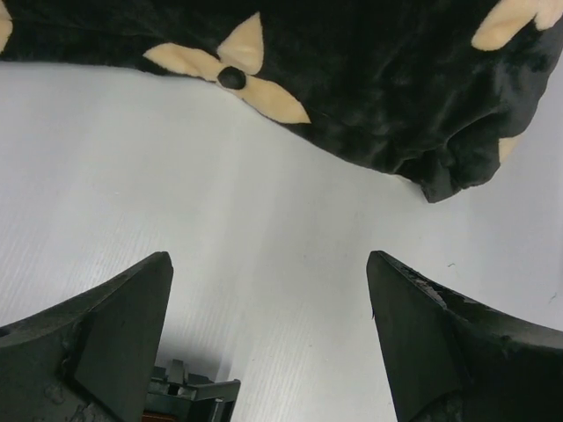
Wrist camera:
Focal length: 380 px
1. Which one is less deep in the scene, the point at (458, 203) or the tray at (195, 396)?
the tray at (195, 396)
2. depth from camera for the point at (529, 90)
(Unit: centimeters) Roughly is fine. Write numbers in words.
thirty-four centimetres
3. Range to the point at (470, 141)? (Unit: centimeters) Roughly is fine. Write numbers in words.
thirty-six centimetres
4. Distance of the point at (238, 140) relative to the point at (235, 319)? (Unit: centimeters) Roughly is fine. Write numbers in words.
eighteen centimetres
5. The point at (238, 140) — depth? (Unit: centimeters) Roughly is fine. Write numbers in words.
thirty-nine centimetres
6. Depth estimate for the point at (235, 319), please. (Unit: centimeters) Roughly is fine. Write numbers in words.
thirty-six centimetres
